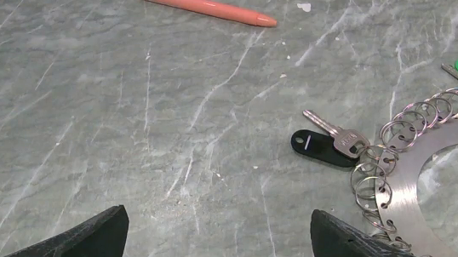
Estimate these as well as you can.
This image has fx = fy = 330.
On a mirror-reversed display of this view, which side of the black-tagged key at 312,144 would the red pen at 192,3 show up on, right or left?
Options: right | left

right

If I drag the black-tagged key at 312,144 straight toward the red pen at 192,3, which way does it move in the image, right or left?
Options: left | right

left

